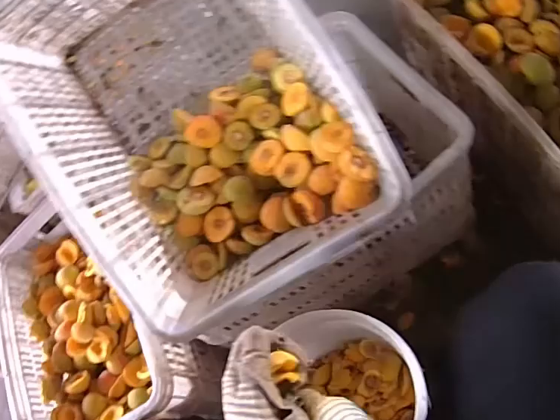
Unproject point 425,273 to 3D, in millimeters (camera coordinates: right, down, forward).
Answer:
(271, 111, 829)

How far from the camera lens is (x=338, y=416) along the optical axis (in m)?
0.366

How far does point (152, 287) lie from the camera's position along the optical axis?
1.976 feet

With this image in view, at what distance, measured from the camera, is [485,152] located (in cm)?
79.1

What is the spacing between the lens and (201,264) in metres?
0.724

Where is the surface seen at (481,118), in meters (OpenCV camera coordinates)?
(0.335, -0.169, 0.724)

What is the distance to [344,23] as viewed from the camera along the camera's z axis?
71.6 cm

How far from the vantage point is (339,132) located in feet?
1.927

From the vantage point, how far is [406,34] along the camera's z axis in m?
0.825

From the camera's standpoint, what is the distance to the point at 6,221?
1080 mm

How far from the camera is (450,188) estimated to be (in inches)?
26.02
